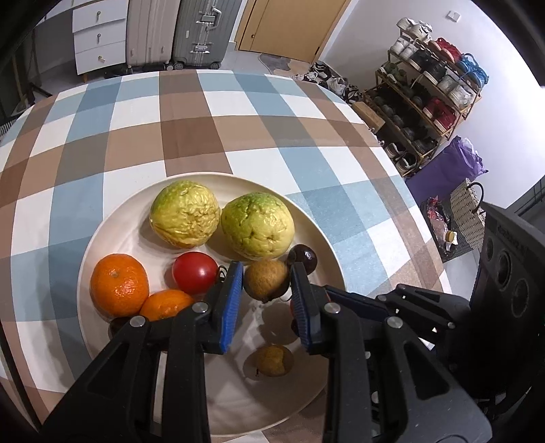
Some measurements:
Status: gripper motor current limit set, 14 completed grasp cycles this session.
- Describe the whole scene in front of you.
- Your black gripper with blue-lined fingers is over a pale plate of mixed fruit on a table with a checked cloth. The plate holds yellow-green, orange, red, brown and dark items, with a brown one at your fingertips. Behind the table are a shoe rack full of shoes, suitcases, white drawers and a wooden door.
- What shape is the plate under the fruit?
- Round
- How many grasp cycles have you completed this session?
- 14 grasp cycles
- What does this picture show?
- A robot gripper reaches over a plate of assorted fruit on a checked tablecloth, with a shoe rack and suitcases in the background.
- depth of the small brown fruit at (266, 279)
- 11.2 centimetres.
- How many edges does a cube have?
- 12 edges
